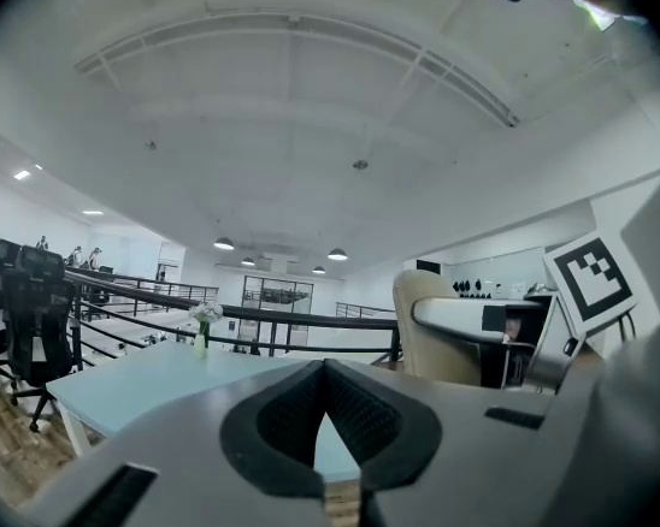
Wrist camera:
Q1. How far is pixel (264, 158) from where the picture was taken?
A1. I'd estimate 2817 mm.

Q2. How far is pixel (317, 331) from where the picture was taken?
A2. I'd estimate 7381 mm.

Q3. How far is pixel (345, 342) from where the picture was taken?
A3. I'd estimate 2498 mm.

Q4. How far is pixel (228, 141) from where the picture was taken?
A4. I'd estimate 2401 mm.

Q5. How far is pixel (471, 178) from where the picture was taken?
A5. I'd estimate 2343 mm.

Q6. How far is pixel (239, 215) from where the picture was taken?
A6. I'd estimate 4515 mm.

